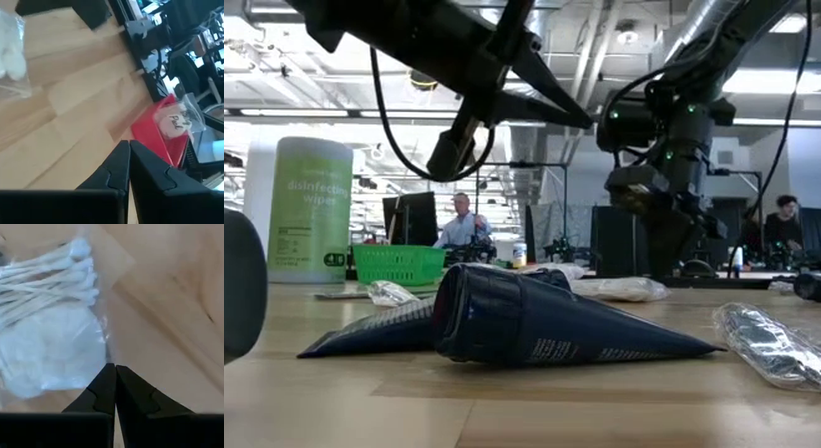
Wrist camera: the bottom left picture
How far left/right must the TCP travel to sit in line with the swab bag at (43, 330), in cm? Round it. 4cm left or so.
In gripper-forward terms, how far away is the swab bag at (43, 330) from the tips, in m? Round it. 0.03m from the fingertips.
